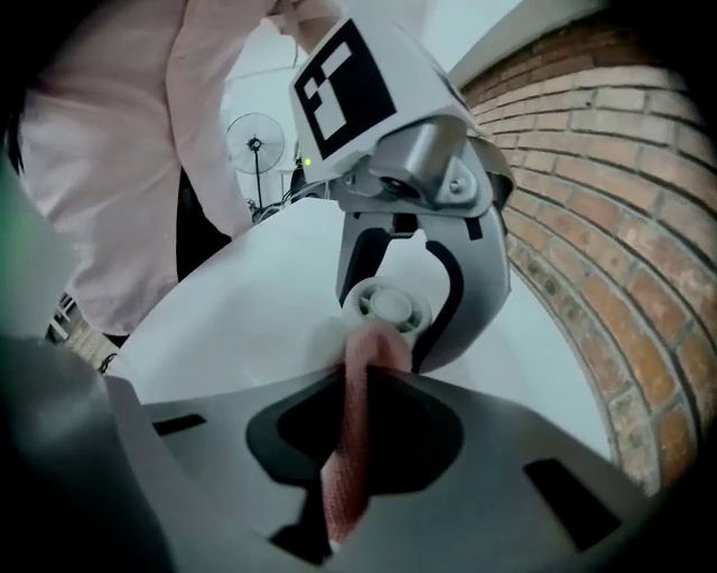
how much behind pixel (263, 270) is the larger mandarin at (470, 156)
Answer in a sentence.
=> I'd need a view that shows the larger mandarin, and this one doesn't.
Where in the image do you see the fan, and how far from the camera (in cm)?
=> (255, 144), 144.0 cm
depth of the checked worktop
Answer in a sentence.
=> I don't see the checked worktop anywhere in the frame.
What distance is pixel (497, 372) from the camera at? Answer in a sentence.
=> It's about 13.3 cm away.
